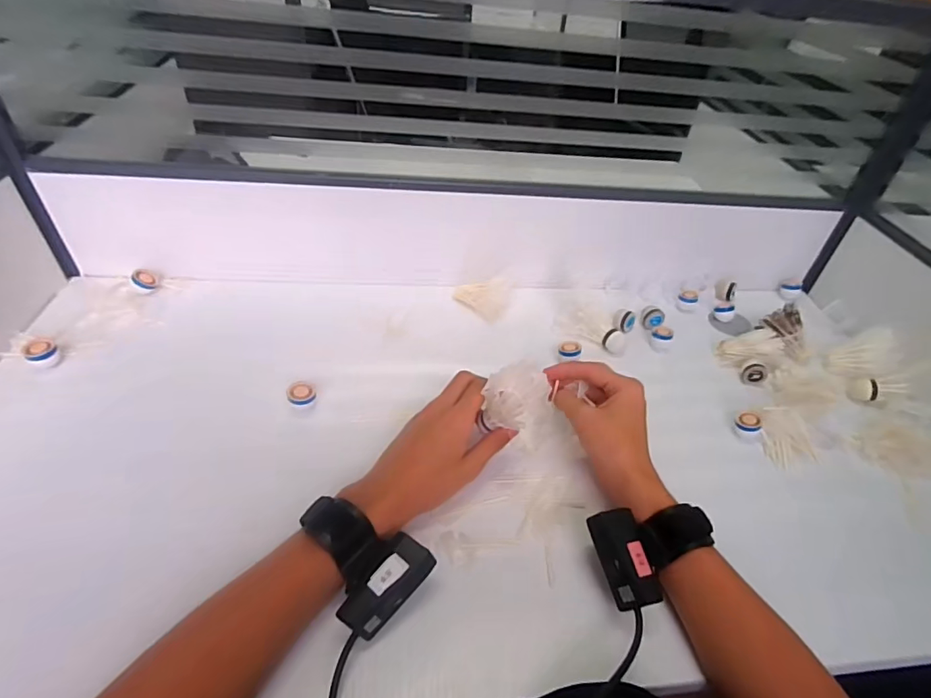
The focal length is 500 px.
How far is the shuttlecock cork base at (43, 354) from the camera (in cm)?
49.1
